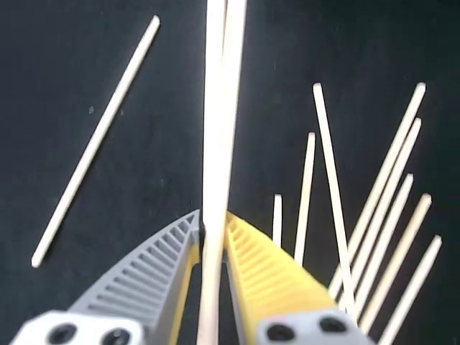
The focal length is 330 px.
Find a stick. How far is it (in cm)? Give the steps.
Position in the image: (116, 100)
Opposite edges: (33, 266), (157, 17)
Size in the image = √((157 - 33)² + (266 - 17)²) = 278 px
Actual size ≈ 19.4 cm
Depth = focal length · actual size / size in the image = 330 · 19.4 / 278 = 23.0 cm
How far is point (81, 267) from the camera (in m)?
0.228
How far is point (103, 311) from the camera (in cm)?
8.1
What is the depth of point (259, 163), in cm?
22.5
